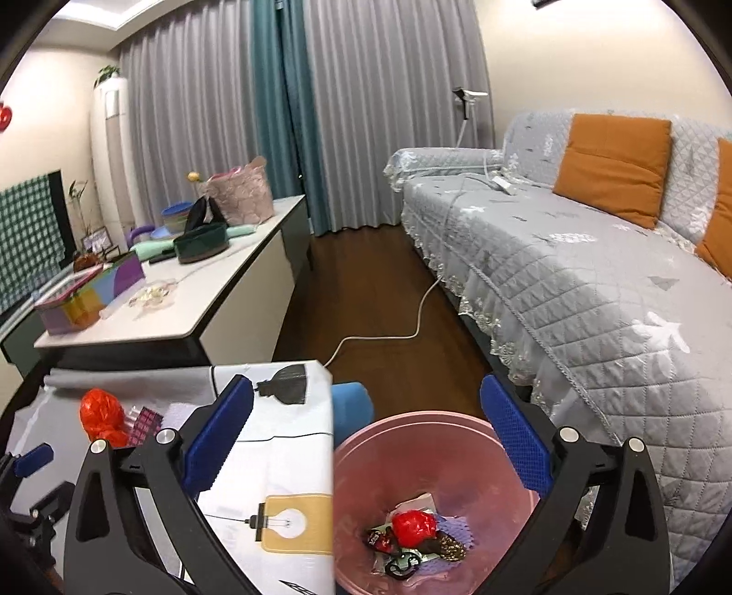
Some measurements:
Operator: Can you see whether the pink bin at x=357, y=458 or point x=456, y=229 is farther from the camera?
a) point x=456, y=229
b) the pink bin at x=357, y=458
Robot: a
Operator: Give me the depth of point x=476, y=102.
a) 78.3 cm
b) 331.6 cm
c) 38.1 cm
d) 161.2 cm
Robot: d
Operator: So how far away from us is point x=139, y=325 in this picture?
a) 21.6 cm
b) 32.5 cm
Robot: b
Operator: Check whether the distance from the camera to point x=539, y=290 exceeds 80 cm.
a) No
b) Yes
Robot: a
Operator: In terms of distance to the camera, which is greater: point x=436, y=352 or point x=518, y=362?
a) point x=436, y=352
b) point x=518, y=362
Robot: a
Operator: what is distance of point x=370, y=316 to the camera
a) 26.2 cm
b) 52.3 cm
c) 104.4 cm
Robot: c
